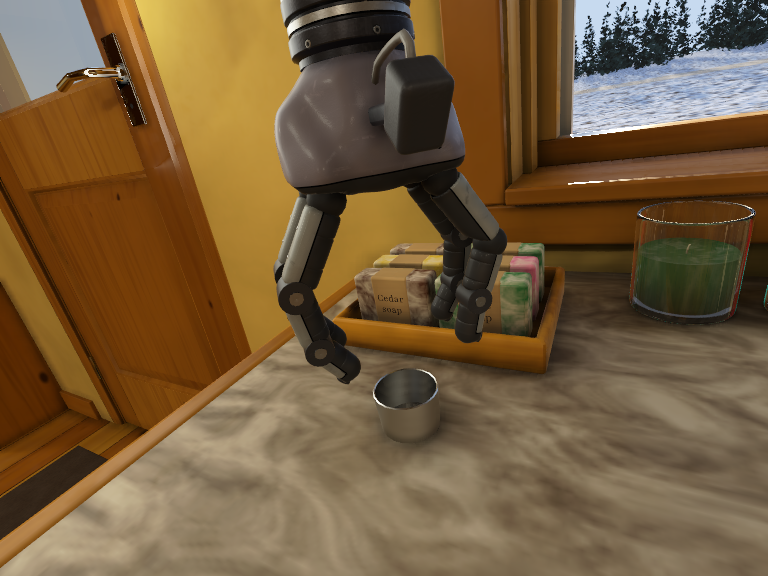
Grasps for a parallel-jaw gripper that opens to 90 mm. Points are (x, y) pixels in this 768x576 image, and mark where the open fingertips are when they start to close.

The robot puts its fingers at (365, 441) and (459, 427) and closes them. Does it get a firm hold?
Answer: Yes

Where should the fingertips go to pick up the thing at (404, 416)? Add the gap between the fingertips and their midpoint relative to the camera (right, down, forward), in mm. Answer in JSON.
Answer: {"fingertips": [[363, 421], [456, 406]], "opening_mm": 68, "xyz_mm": [18, 90, 279]}

